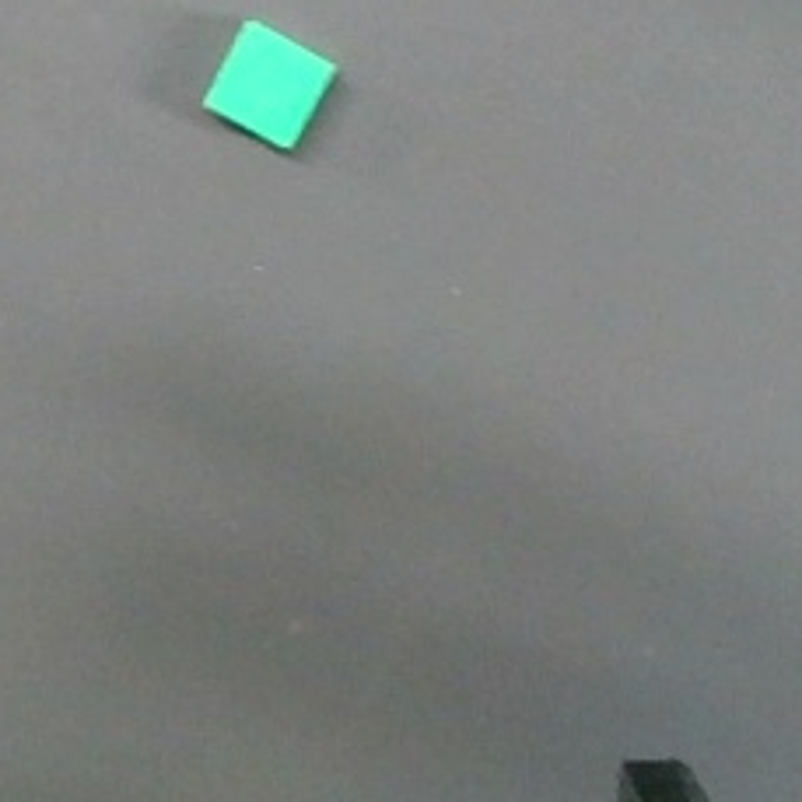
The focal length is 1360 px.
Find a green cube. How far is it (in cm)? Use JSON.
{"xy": [274, 82], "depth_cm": 51.3}
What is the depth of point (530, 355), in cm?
56.0
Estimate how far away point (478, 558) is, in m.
0.58
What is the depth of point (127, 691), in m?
0.59
